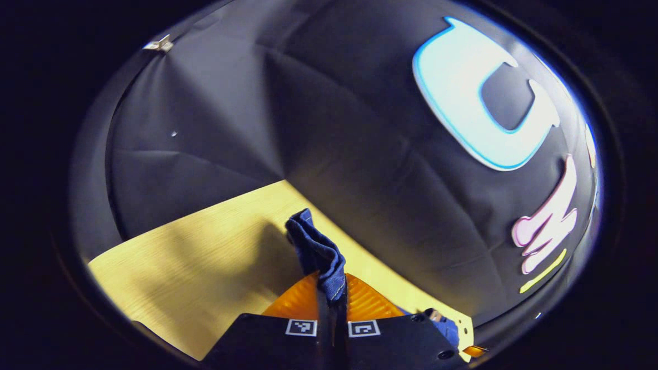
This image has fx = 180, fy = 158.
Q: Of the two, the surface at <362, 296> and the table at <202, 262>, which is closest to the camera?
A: The surface at <362, 296>.
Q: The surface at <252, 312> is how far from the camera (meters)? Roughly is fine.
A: 0.16 m.
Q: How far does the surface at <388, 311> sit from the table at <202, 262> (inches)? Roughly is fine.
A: 10 in.
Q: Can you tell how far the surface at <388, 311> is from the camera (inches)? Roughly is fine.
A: 3 in.
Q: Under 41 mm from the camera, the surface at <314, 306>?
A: No.
